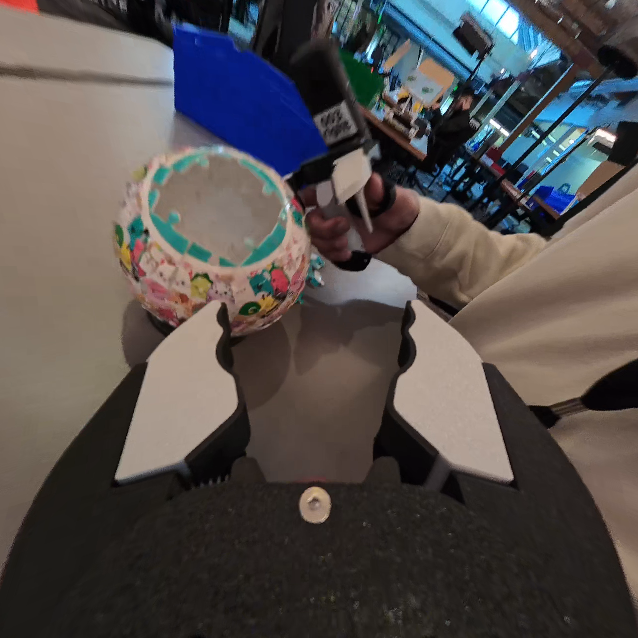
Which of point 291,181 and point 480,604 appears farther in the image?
point 291,181

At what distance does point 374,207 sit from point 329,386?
0.176 meters

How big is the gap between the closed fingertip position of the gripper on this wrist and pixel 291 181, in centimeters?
18.0

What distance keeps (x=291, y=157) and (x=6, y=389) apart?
467mm

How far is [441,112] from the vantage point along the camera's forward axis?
301.4 centimetres

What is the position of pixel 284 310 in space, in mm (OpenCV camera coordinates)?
(-24, -6, 184)

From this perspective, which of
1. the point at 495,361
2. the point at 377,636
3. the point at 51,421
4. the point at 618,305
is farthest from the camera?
the point at 495,361

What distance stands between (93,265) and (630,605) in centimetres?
30.3

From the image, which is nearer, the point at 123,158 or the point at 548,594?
the point at 548,594

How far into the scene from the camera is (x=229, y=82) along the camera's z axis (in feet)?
1.328

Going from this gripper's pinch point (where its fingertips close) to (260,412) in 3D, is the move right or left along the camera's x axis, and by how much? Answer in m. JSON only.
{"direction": "left", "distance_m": 0.045}

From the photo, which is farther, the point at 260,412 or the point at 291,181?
the point at 291,181

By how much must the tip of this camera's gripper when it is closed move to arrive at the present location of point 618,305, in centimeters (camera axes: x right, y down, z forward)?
(23.4, -0.1, 6.5)

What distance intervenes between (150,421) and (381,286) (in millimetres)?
394

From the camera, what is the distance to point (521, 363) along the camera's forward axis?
25.2 cm

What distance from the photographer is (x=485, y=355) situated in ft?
0.951

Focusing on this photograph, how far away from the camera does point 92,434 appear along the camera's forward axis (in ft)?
0.213

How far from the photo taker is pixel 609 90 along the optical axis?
4412 millimetres

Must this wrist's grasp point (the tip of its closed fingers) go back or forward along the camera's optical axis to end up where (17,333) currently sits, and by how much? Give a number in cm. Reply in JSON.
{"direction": "forward", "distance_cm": 2.3}

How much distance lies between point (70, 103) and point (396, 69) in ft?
10.402

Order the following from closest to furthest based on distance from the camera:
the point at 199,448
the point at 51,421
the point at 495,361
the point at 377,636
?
the point at 377,636
the point at 199,448
the point at 51,421
the point at 495,361

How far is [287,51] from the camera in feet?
5.371

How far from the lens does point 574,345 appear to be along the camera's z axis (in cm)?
21.9

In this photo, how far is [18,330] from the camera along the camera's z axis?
6.61 inches

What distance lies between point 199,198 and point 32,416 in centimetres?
15.1

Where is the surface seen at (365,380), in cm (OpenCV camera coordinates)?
(4.9, 6.6, 28.5)

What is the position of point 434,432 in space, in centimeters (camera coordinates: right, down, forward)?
(2.8, 2.8, 6.5)
